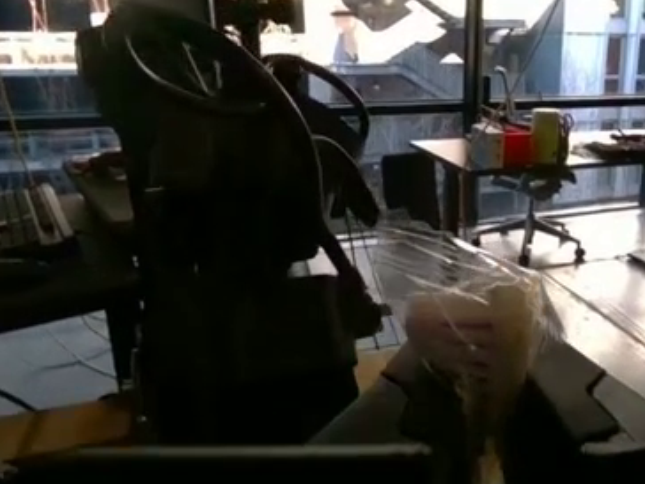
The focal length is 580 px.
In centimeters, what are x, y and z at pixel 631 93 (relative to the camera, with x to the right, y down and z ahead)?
(215.0, -104.1, 368.5)

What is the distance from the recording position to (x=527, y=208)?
349.1 centimetres

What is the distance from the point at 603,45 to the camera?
140.01 inches

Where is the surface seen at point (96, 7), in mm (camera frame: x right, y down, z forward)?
(-1139, -1205, 3162)

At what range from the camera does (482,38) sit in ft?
11.236

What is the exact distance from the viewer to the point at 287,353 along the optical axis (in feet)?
0.691

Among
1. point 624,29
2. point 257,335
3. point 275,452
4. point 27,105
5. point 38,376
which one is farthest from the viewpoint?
point 624,29

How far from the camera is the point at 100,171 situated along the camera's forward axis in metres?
1.243

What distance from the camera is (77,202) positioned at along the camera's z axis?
1.227 m

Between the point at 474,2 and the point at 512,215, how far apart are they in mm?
1336

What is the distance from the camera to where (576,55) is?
3549mm

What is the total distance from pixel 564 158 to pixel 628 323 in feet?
2.874

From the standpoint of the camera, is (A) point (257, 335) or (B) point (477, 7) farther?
(B) point (477, 7)

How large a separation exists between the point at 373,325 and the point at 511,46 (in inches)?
144.43

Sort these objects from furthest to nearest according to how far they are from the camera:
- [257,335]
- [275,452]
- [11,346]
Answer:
[11,346] → [257,335] → [275,452]

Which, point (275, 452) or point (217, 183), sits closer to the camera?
point (275, 452)

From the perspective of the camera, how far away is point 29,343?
263.2 centimetres

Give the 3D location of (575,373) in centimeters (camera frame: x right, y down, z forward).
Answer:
(3.3, 1.7, 7.0)

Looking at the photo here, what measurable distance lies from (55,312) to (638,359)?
6.986 ft

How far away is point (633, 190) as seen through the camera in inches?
151.73

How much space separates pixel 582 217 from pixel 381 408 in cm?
418.6

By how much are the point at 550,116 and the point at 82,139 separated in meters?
2.464

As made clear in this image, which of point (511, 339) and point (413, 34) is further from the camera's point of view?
point (413, 34)
